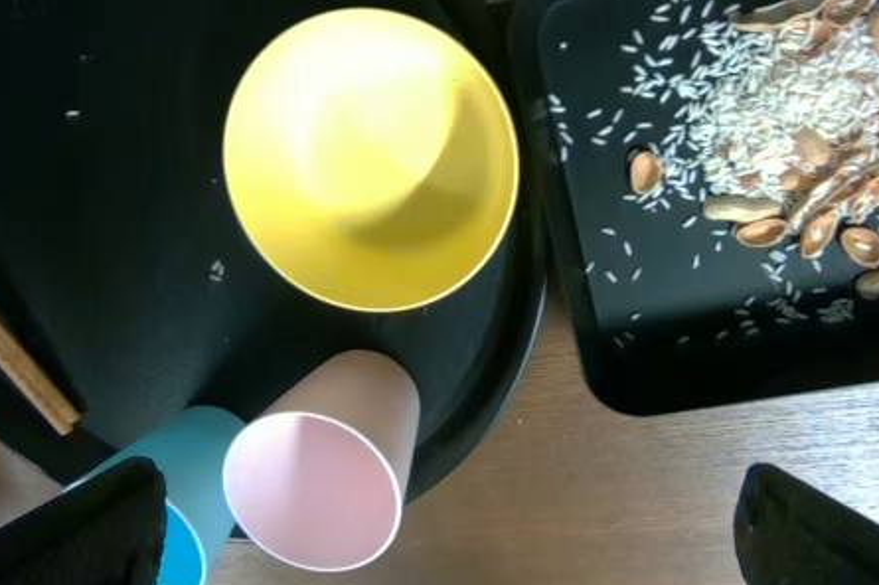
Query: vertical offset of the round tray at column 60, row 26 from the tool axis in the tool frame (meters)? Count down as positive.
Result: -0.046
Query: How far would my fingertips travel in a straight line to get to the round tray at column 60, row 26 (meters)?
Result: 0.319
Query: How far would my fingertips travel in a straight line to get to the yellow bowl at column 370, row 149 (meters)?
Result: 0.221
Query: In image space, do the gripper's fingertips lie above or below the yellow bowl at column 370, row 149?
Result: below
